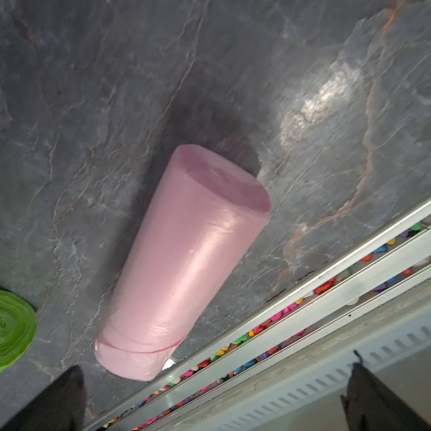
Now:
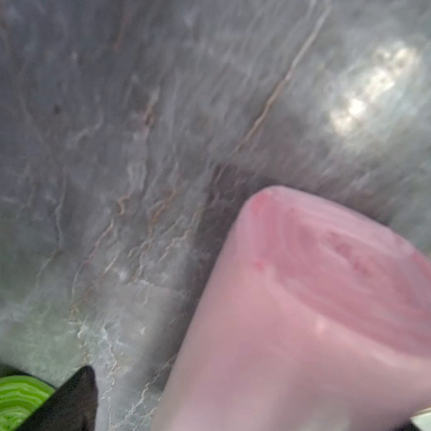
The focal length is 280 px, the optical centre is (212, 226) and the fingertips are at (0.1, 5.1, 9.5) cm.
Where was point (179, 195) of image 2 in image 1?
[126, 147]
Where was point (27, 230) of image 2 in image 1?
[29, 166]
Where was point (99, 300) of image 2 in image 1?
[73, 220]
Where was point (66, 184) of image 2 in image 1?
[59, 136]
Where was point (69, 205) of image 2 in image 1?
[59, 150]
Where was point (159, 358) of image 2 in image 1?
[112, 269]
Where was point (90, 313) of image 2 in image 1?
[65, 231]
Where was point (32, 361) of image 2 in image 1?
[14, 277]
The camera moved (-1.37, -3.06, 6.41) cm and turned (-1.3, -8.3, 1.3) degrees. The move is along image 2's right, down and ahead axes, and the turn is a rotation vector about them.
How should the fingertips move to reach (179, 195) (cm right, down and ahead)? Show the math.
In image 1: (126, 147)
Lens distortion: small, but non-square pixels can throw off triangulation
Estimated depth ≈ 7.6 cm
Right of the camera = (x − centre x) × depth / focal length = (179 − 212) × 7.6 / 280 = -0.9 cm
Down from the camera = (y − centre y) × depth / focal length = (195 − 226) × 7.6 / 280 = -0.8 cm
Offset = (right, down, depth) − fingertips = (-0.9, -0.8, 7.6) − (0.1, 5.1, 9.5) = (-1.0, -5.9, -1.9) cm
Would closing now pinch that exact spot? no
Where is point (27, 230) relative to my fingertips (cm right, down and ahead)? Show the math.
In image 1: (29, 166)
Lens distortion: small, but non-square pixels can throw off triangulation
Estimated depth ≈ 8.7 cm
Right of the camera = (x − centre x) × depth / focal length = (27 − 212) × 8.7 / 280 = -5.7 cm
Down from the camera = (y − centre y) × depth / focal length = (230 − 226) × 8.7 / 280 = 0.1 cm
Offset = (right, down, depth) − fingertips = (-5.7, 0.1, 8.7) − (0.1, 5.1, 9.5) = (-5.8, -5.0, -0.8) cm
Would closing now pinch that exact spot? no
